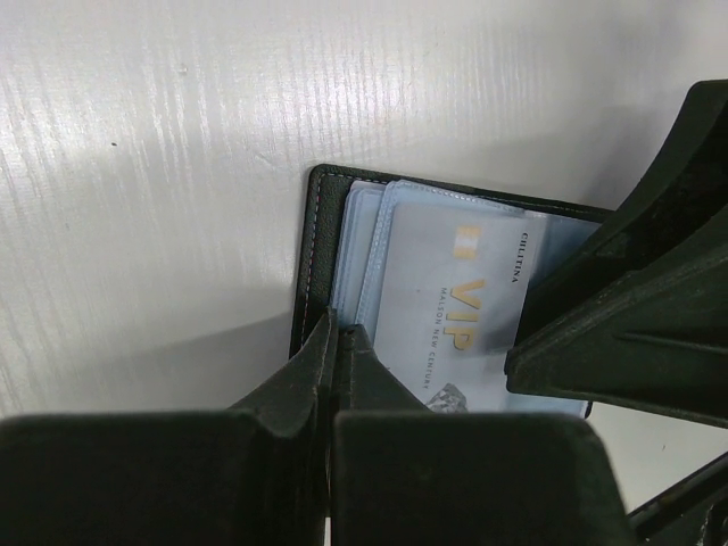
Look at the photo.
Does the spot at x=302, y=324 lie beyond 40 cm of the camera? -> No.
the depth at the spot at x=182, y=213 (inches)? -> I'd estimate 5.1 in.
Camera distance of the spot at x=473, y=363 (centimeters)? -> Estimated at 16.5 cm.
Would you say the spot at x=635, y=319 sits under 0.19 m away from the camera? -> Yes.
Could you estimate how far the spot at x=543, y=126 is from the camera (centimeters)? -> Depth: 18.2 cm.
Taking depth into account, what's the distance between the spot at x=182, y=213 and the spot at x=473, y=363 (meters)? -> Best guess: 0.112 m.
